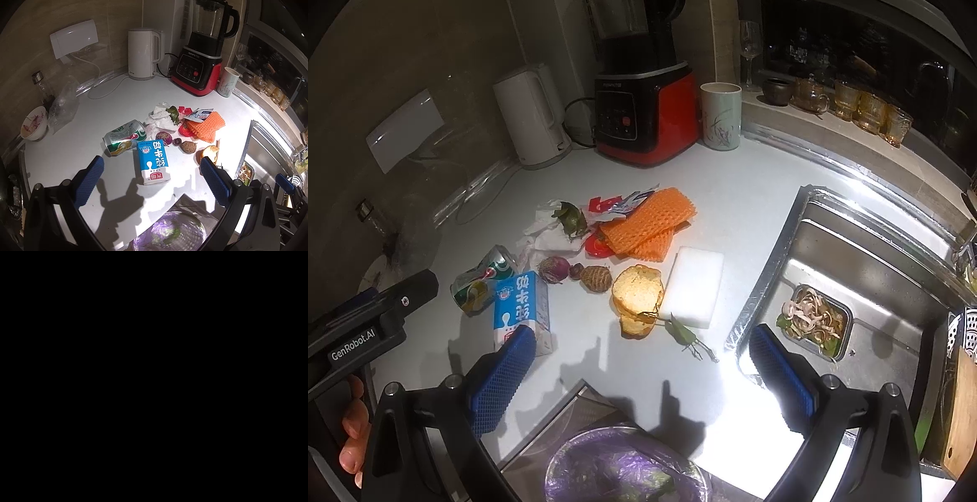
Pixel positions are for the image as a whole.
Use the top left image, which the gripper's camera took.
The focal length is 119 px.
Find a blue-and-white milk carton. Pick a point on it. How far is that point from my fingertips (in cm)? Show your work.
Where the fingertips would meet: pixel (151, 156), depth ≈ 13.1 cm
Blue-and-white milk carton: pixel (153, 162), depth ≈ 26.4 cm
Ahead = object depth − fingertip depth = 26.4 − 13.1 = 13.3 cm
Right of the fingertips ≈ 0.4 cm
Down from the fingertips ≈ 4.9 cm
Total distance = √(ahead² + right² + down²) = √(13.3² + 0.4² + 4.9²) = 14.2 cm
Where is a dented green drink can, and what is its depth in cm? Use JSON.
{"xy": [124, 136], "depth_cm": 28.8}
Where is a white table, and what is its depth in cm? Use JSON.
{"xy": [76, 146], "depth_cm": 32.1}
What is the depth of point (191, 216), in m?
0.323
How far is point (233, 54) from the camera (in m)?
0.451
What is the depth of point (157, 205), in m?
0.237
